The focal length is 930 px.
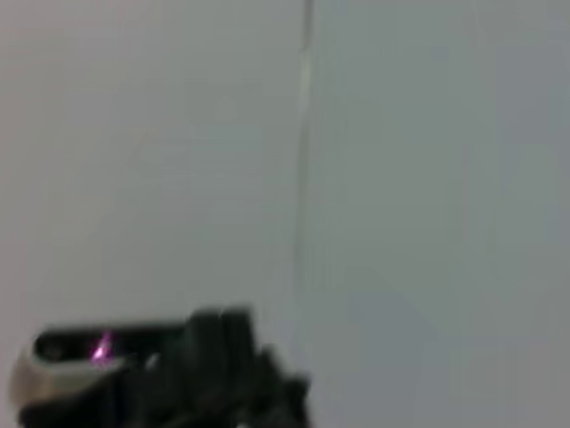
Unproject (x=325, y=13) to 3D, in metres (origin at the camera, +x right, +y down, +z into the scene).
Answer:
(0.036, -0.180, 0.833)

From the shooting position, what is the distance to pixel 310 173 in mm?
807

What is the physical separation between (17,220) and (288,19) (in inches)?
11.27

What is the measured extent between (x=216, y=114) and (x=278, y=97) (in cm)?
5.5

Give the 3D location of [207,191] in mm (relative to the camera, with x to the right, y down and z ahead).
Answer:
(-66, -19, 799)

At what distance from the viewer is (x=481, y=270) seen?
0.80m

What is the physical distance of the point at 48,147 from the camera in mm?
799

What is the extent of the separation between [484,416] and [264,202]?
26.1 cm

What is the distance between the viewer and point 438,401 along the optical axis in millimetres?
780

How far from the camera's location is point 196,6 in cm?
82.7

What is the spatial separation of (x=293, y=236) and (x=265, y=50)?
0.550 feet

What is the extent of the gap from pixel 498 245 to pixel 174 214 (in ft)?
0.92

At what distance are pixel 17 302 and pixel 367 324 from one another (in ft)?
0.93

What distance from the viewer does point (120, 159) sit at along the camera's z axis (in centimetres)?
80.0

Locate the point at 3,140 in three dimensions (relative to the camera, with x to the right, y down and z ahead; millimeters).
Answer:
(-230, -61, 798)

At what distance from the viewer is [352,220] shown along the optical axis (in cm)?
80.2

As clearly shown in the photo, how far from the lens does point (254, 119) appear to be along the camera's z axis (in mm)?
813

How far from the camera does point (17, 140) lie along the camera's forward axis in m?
0.80
